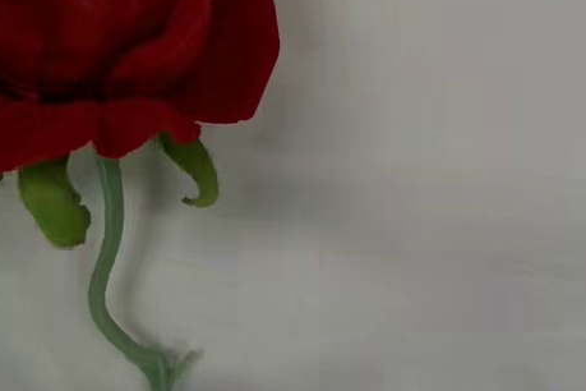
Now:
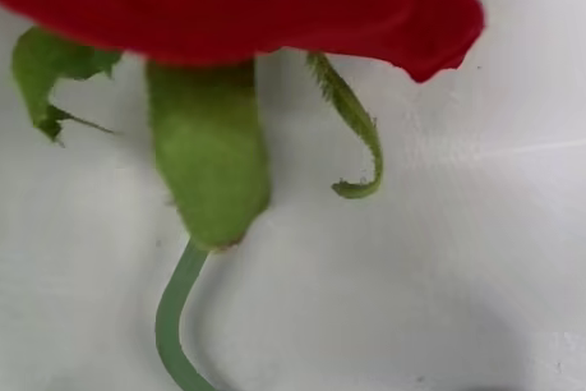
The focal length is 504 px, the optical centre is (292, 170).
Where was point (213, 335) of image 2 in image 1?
[132, 306]
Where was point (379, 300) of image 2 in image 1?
[248, 273]
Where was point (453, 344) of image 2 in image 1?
[308, 302]
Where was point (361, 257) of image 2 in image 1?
[230, 243]
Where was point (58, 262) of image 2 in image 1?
[16, 263]
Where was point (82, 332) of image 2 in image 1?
[40, 311]
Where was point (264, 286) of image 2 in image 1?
[163, 269]
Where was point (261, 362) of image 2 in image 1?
[168, 323]
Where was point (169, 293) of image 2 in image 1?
[96, 278]
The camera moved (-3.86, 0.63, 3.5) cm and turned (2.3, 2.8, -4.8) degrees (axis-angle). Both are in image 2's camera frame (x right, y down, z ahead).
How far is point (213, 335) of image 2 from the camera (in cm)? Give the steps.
Match in image 1: (132, 306)
Lens distortion: small
Without the rotation = (132, 306) rotated by (-2.3, -2.8, 4.8) degrees = (90, 315)
Shift in x = 90 - 213 = -123 px
Pixels from centre = 90 - 292 = -202 px
Depth = (focal length * move right - pixels from centre * move ahead) / shift = (504 * (-3.86) - (-202) * 3.5) / (-123) = (-1945.44 - (-707)) / (-123) = -1238.44 / (-123) = 10.1 cm
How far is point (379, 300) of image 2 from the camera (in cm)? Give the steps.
Match in image 1: (248, 273)
Lens distortion: small
Without the rotation = (248, 273) rotated by (-2.3, -2.8, 4.8) degrees = (213, 290)
Shift in x = 213 - 379 = -166 px
Pixels from centre = 213 - 292 = -79 px
Depth = (focal length * move right - pixels from centre * move ahead) / shift = (504 * (-3.86) - (-79) * 3.5) / (-166) = (-1945.44 - (-276.5)) / (-166) = -1668.94 / (-166) = 10.1 cm
